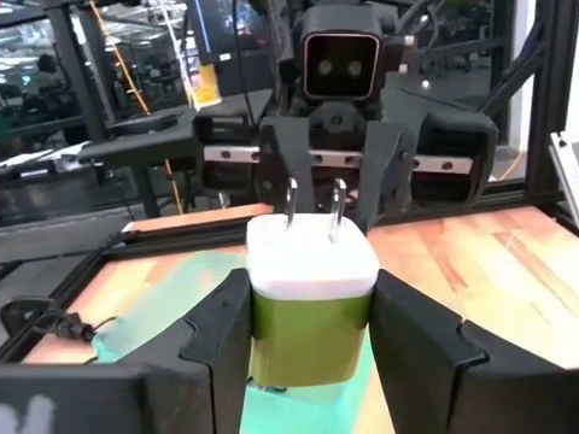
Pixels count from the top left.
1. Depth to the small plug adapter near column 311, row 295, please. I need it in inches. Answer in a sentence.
The distance between the lens and the small plug adapter near column 311, row 295 is 3.6 in.
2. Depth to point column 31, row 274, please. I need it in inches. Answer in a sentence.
The distance between the lens and point column 31, row 274 is 99.9 in.
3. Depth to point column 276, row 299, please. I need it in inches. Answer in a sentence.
The distance between the lens and point column 276, row 299 is 3.6 in.
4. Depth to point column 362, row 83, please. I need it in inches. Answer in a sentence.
The distance between the lens and point column 362, row 83 is 9.7 in.
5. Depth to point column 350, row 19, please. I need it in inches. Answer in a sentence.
The distance between the lens and point column 350, row 19 is 9.2 in.
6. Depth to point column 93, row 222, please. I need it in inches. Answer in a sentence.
The distance between the lens and point column 93, row 222 is 128.5 in.
